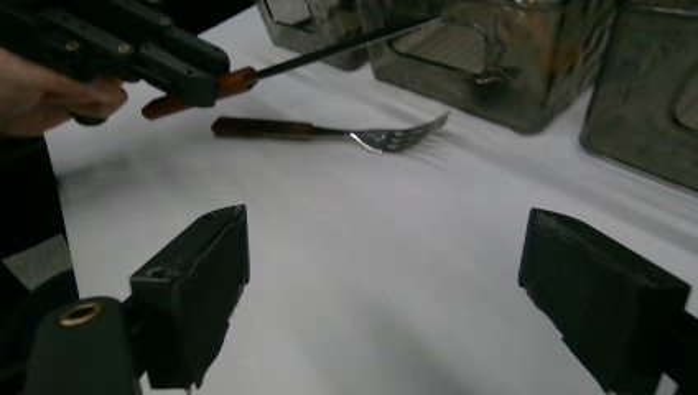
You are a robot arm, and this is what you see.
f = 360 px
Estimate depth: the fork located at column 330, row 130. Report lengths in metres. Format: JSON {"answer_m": 0.262}
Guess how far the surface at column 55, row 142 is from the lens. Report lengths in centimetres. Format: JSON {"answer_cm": 39.2}
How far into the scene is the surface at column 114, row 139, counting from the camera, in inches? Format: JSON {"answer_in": 14.3}
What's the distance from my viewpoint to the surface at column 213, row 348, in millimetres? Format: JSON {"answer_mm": 74}
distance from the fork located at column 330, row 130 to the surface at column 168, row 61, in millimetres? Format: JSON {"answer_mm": 112}
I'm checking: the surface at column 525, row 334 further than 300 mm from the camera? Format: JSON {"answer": false}
